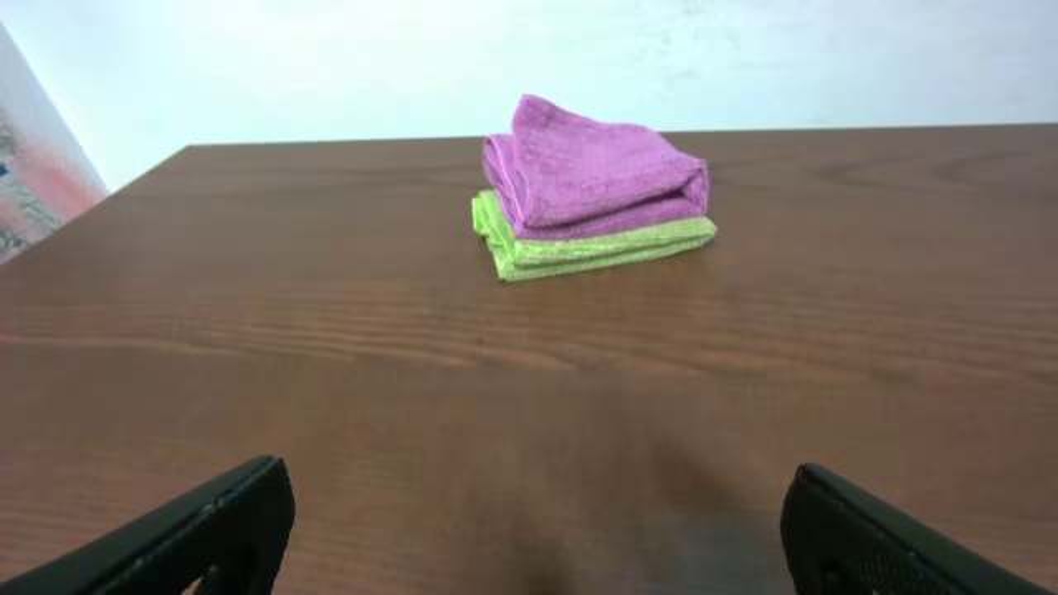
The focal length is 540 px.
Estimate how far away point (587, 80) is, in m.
0.58
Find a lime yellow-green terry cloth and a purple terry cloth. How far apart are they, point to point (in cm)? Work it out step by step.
Lime yellow-green terry cloth: at (531, 258), depth ≈ 37.1 cm
Purple terry cloth: at (592, 179), depth ≈ 36.9 cm
Offset across the image ≈ 6.9 cm
Depth offset = 37.1 - 36.9 = 0.2 cm
Distance = sqrt(offset across the image^2 + depth offset^2) = sqrt(6.9^2 + 0.2^2) = 6.9 cm
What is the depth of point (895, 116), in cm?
55.9
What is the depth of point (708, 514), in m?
0.24
